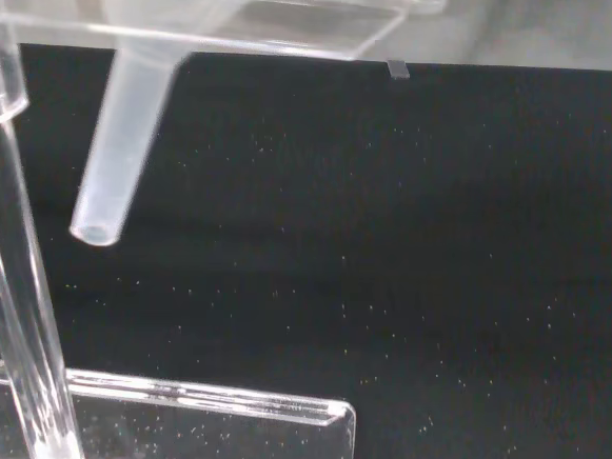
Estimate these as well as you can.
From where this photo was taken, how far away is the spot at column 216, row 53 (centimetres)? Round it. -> 61cm.
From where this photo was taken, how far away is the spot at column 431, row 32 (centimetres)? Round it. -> 99cm.
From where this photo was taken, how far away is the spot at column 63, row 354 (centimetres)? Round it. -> 28cm.
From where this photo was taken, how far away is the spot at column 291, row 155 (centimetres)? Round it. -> 45cm.
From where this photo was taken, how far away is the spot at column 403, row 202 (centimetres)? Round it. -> 40cm.
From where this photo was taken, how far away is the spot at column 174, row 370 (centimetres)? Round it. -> 28cm.
